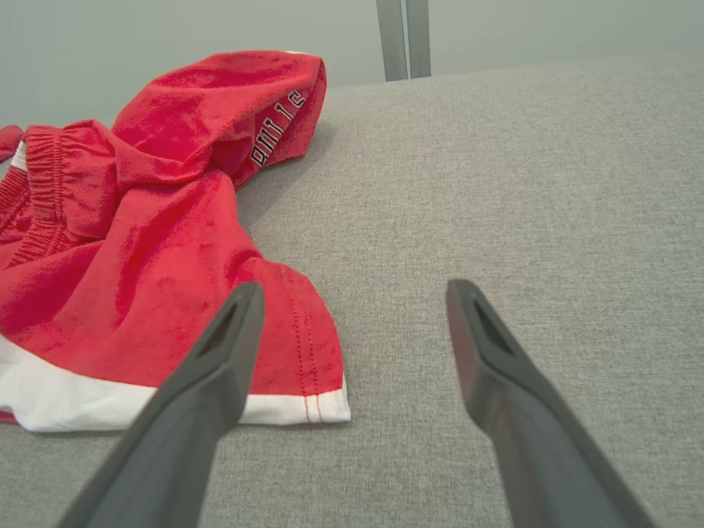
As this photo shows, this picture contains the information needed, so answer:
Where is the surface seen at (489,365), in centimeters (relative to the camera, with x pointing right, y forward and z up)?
(2.5, 8.3, -1.8)

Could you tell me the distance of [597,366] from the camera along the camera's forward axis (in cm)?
19.4

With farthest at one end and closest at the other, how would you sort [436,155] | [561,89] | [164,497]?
[561,89] > [436,155] > [164,497]

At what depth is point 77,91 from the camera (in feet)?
2.704

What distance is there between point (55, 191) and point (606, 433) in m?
0.292

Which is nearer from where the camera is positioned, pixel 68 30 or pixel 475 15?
pixel 475 15

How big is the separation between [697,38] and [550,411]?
83.3cm

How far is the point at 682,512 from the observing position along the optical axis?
0.158 meters

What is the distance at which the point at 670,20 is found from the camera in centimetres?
65.2

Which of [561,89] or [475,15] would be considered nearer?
[561,89]

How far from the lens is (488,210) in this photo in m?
0.269

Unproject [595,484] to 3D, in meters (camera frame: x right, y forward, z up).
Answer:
(0.034, 0.064, -0.030)

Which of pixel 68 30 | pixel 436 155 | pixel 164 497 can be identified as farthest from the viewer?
pixel 68 30

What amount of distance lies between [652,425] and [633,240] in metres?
0.100

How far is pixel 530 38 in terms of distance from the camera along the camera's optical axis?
2.275 ft

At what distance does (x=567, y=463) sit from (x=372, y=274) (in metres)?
0.181

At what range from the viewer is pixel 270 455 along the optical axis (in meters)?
0.192

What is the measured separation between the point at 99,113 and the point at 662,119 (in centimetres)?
89.3

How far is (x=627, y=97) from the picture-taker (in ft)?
1.142

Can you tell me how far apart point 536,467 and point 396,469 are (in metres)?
0.123

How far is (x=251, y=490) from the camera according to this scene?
185 millimetres

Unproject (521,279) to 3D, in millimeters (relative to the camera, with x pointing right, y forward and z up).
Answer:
(84, 230, -8)

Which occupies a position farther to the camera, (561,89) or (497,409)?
(561,89)
